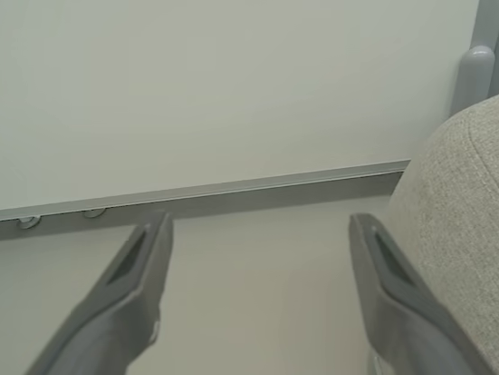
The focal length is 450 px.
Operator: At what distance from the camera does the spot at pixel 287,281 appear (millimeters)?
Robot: 589 millimeters
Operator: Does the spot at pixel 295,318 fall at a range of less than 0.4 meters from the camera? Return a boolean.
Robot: false
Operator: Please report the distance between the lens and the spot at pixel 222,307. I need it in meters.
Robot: 0.573 meters
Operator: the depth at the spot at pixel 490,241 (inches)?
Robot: 8.5 inches
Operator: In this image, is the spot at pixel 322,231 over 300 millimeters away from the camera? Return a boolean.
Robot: true
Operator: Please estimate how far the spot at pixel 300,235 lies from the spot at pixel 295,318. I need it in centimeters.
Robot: 13.5 centimeters
